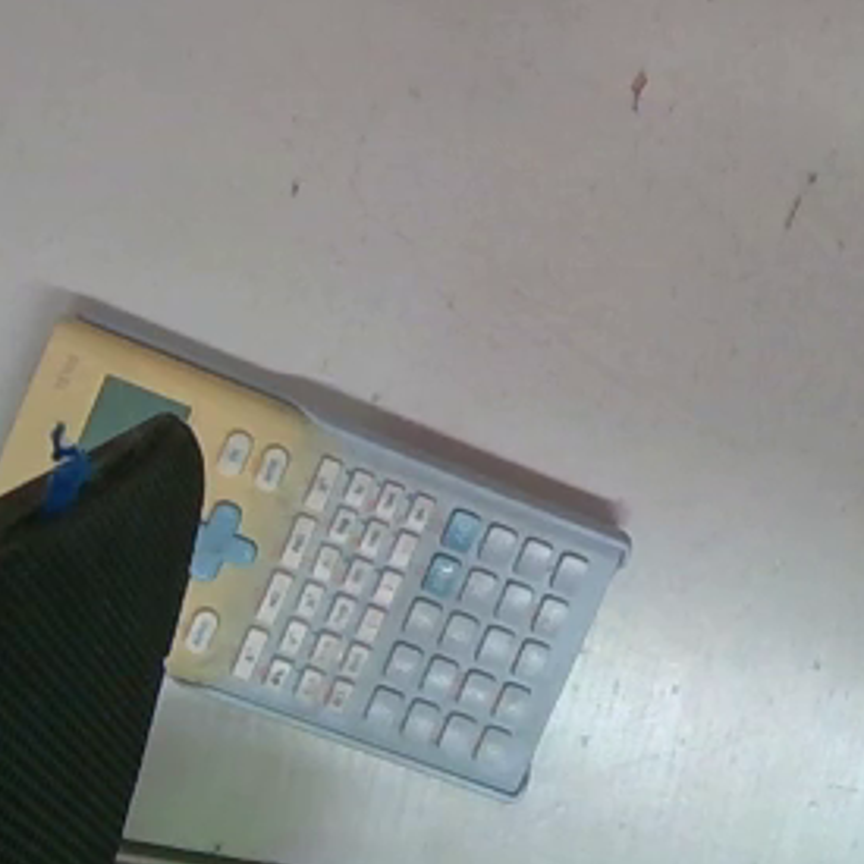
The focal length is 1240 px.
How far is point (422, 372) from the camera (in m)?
0.339
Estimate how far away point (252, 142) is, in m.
0.327
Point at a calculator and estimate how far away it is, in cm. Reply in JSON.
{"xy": [388, 598], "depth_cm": 32.8}
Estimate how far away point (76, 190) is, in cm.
32.0
